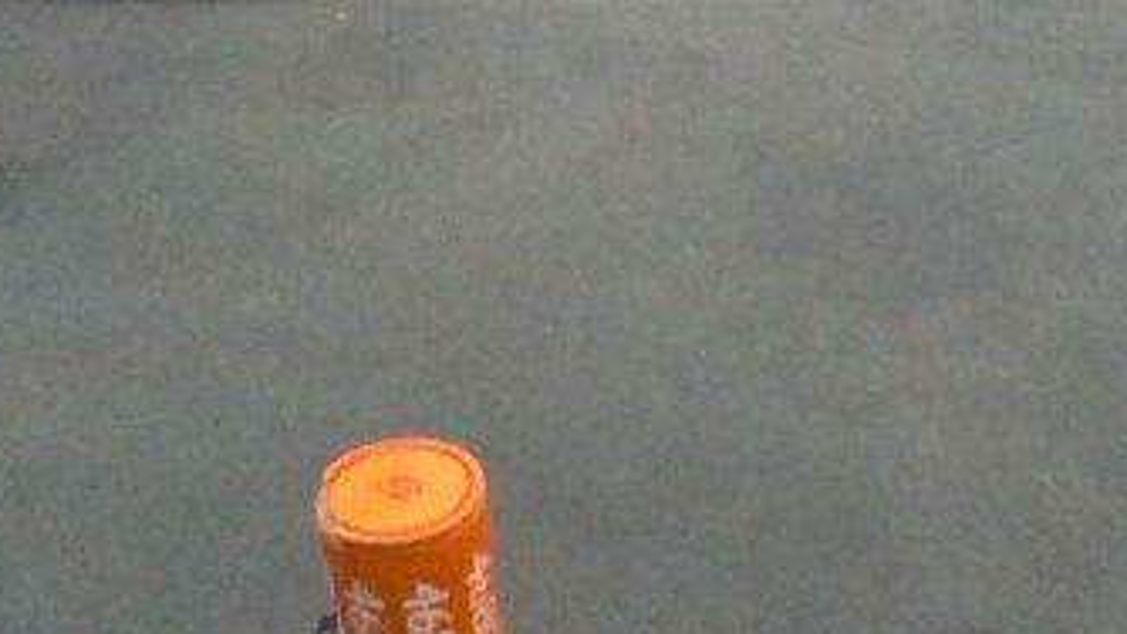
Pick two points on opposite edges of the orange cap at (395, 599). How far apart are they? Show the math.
Physical size ≈ 4.3 cm
Edges: (338, 608), (499, 585)
Apparent size = √((499 − 338)² + (608 − 585)²) = 163 px
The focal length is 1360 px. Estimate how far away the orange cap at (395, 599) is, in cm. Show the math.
Distance = focal length × physical size / apparent size = 1360 × 4.3 / 163 = 35.9 cm
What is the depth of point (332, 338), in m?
0.604
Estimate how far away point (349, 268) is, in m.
0.669
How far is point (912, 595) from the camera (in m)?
0.454
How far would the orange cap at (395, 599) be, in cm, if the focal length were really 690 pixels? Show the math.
Distance = focal length × physical size / apparent size = 690 × 4.3 / 163 = 18.2 cm
